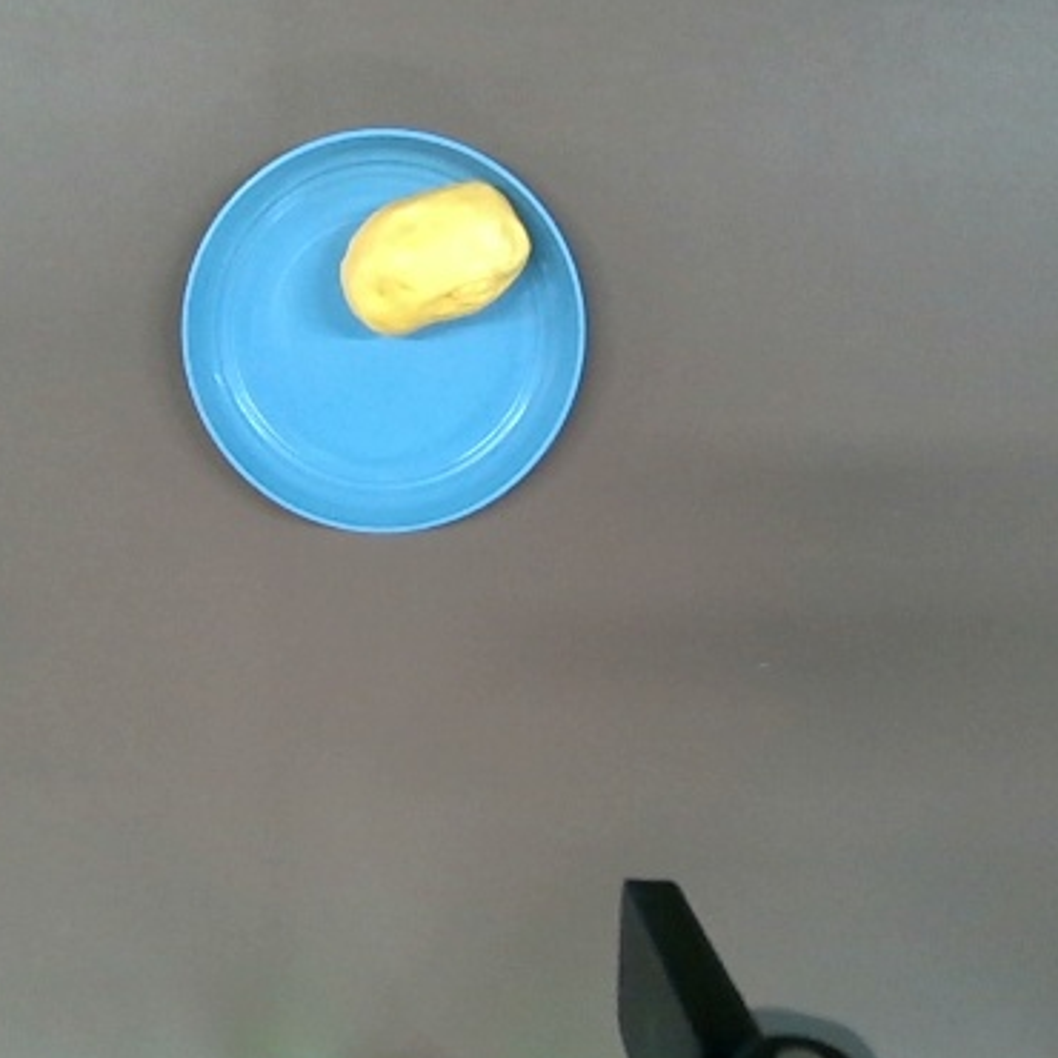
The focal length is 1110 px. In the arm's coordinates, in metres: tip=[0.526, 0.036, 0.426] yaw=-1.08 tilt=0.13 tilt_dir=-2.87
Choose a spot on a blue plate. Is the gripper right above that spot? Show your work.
Blue plate: at (356, 427)
Where the gripper would land: (373, 418)
Offset right in the image ~ -0.009 m
Offset up in the image ~ -0.004 m
Image right, in the arm's axes = (cos(yaw), sin(yaw)) = (cos(-1.08), sin(-1.08)) = (0.471, -0.882)
Image up, in the arm's axes = (-sin(yaw), cos(yaw)) = (0.882, 0.471)
Move = offset right * image right + offset up * image up = -0.009 * (0.471, -0.882) + (-0.004) * (0.882, 0.471) = (-0.008, 0.006) m
Goal = tip + move = (0.526, 0.036) + (-0.008, 0.006) = (0.518, 0.042) m
Distance to move = sqrt((-0.008)**2 + 0.006**2) = 0.010 m
Lined up (within 0.02 m)? 0.010 < 0.02, so yes
